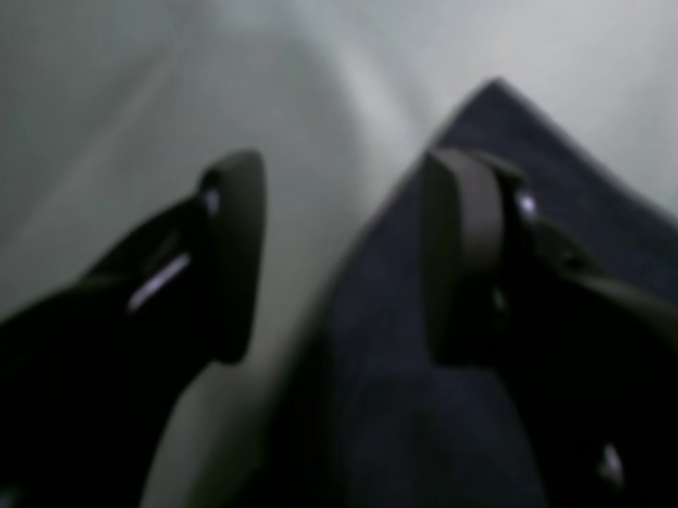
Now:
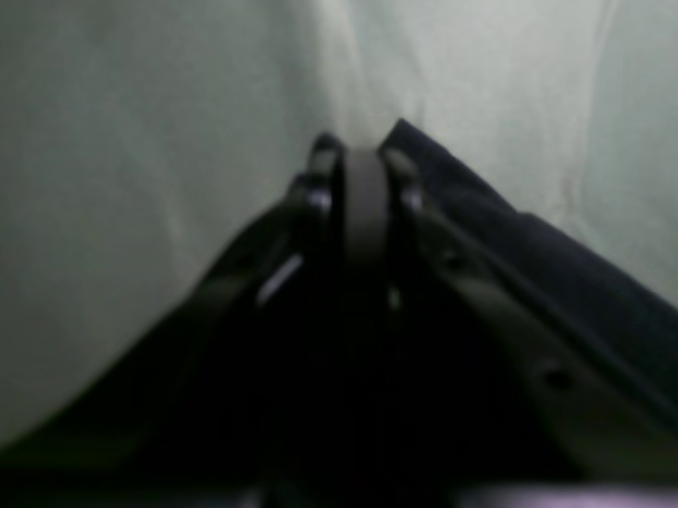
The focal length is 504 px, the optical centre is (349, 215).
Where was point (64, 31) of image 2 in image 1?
[82, 161]
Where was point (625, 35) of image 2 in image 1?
out of view
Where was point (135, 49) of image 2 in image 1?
[159, 184]
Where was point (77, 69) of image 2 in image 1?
[93, 209]
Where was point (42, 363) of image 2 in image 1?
out of view
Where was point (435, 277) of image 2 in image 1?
on the gripper
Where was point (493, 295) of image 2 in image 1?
on the gripper
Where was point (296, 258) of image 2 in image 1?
on the gripper
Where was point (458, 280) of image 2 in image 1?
on the gripper
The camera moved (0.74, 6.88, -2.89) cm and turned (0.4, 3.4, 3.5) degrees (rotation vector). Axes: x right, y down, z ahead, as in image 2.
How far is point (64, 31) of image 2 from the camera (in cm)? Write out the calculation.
Match in image 1: (82, 161)
Lens distortion: small
Without the rotation = (82, 161) rotated by (-0.4, -3.4, -3.5) degrees = (40, 181)
Disparity in y = 181 - 31 = 150 px
Pixels from centre = 181 - 215 = -34 px
Depth = (focal length * move down - pixels from centre * move ahead) / disparity = (504 * 6.88 - (-34) * (-2.89)) / 150 = (3467.52 - 98.26) / 150 = 3369.26 / 150 = 22.5 cm
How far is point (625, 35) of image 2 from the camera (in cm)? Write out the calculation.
Match in image 1: out of view, so can't triangulate
Depth by eye ~ 28.9 cm
